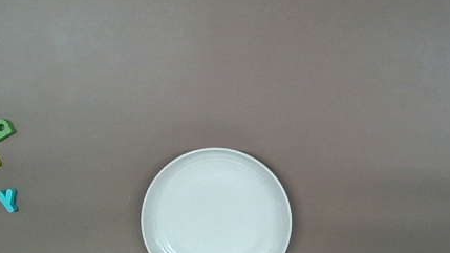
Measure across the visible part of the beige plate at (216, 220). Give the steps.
True size ≈ 20.0 cm
Edge pixels: (142, 206), (291, 236)
Size in the image = √((291 - 142)² + (236 - 206)²) = 152 px
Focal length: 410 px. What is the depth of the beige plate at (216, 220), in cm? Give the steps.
Distance from the camera = focal length · true size / size in the image = 410 · 20.0 / 152 = 53.9 cm
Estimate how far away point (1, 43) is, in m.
0.55
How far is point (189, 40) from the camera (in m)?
0.54
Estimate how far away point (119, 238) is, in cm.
56.4
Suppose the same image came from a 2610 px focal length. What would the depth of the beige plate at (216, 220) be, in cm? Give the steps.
Distance from the camera = focal length · true size / size in the image = 2610 · 20.0 / 152 = 343.4 cm
